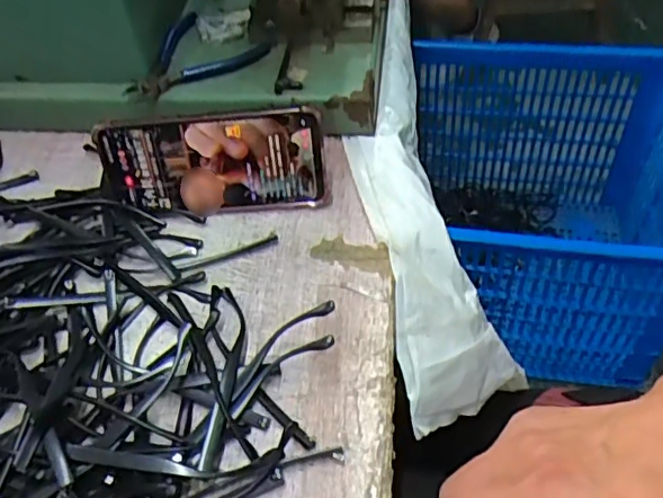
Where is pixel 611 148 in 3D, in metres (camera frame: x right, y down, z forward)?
(0.592, -0.213, 1.333)

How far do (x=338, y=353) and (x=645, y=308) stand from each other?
2.337 ft

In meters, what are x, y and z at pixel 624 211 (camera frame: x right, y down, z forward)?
(0.632, -0.081, 1.363)

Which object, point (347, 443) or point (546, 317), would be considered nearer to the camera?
point (347, 443)

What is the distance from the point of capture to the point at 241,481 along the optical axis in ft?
1.167

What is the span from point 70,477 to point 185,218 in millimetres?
208

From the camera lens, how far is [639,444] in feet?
0.785

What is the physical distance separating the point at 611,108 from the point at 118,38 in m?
1.005

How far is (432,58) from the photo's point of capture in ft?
4.279

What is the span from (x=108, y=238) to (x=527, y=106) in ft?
3.412

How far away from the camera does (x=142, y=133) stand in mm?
455

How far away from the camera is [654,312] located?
0.946 m

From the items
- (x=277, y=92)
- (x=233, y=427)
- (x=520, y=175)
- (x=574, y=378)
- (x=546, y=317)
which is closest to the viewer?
(x=233, y=427)

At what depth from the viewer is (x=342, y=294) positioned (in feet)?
1.433

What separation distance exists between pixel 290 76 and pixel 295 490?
32.6cm

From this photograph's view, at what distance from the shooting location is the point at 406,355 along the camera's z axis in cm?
43.9

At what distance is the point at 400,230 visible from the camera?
0.466 meters

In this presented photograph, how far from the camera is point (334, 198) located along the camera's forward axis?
498mm

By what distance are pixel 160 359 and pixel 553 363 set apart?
2.936 feet

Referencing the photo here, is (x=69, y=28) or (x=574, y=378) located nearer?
(x=69, y=28)

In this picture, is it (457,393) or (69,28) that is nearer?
(457,393)

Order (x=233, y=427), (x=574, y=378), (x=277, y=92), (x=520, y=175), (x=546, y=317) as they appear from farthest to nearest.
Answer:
(x=520, y=175)
(x=574, y=378)
(x=546, y=317)
(x=277, y=92)
(x=233, y=427)

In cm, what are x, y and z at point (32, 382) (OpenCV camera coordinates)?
(-18.3, 8.1, 38.5)
